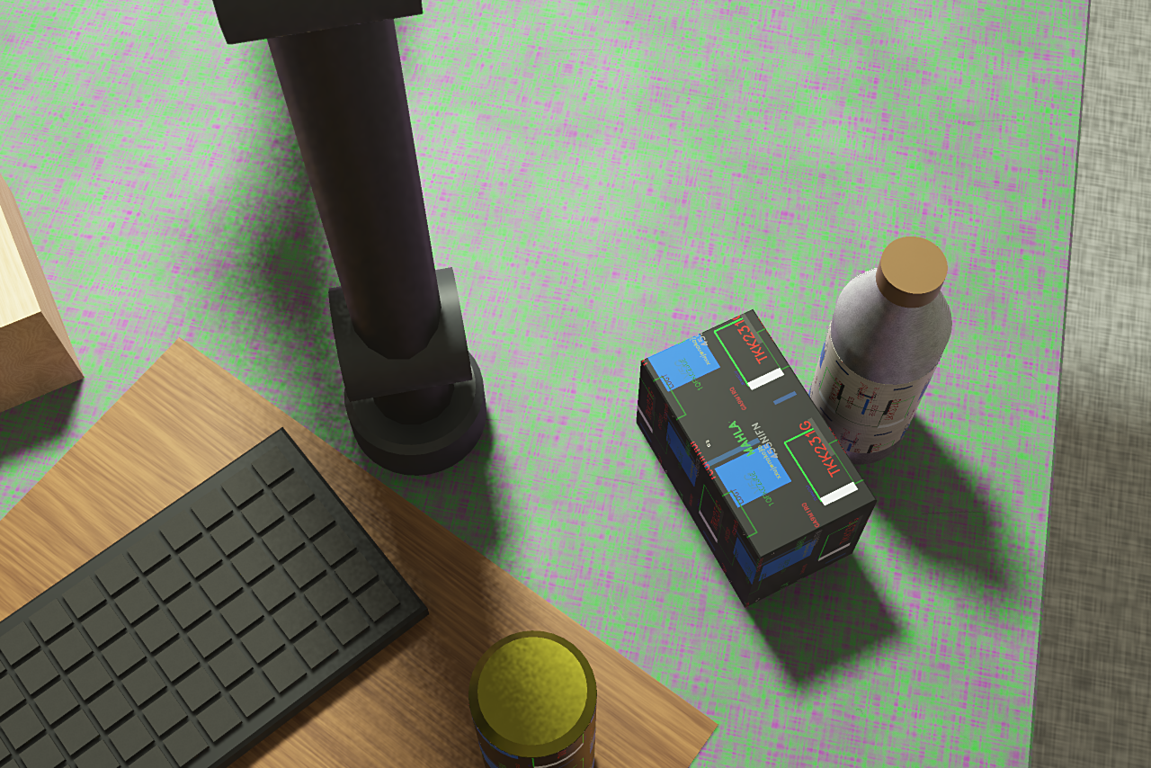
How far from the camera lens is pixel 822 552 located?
75.1 centimetres

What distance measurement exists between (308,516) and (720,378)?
223mm

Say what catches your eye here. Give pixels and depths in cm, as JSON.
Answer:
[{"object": "can", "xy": [534, 703], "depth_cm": 61.3}]

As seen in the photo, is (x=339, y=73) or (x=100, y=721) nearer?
(x=339, y=73)

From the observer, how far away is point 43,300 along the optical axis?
0.797m

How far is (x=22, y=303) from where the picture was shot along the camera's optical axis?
0.766 meters

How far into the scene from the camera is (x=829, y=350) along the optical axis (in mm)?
738

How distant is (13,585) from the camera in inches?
30.58

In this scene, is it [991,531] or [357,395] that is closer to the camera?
[357,395]

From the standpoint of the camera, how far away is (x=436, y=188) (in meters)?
0.886

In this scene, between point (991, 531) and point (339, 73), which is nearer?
point (339, 73)

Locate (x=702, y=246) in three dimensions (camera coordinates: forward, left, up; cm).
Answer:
(86.8, -7.4, 7.9)

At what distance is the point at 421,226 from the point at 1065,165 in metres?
0.452

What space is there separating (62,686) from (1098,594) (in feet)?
4.171

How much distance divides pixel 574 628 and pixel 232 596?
174 millimetres

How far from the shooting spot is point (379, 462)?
2.617ft

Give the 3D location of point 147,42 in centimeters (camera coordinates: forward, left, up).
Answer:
(93.5, 26.7, 21.2)

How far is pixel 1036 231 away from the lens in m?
0.872
